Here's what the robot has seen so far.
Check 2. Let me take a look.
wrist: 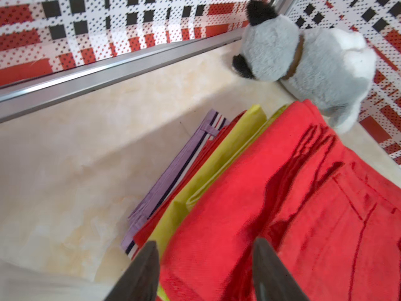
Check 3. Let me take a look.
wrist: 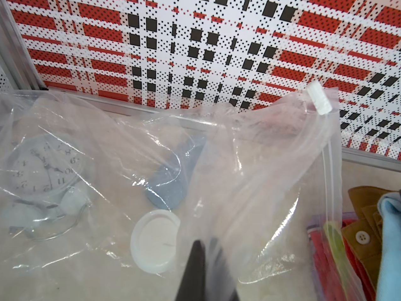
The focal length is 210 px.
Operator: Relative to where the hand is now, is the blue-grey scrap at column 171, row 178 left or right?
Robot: left
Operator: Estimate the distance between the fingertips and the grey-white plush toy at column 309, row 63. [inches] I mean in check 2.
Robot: Around 14 inches to the grey-white plush toy at column 309, row 63.
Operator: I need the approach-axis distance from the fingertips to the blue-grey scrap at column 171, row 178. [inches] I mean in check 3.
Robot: 9 inches in the pointing direction.
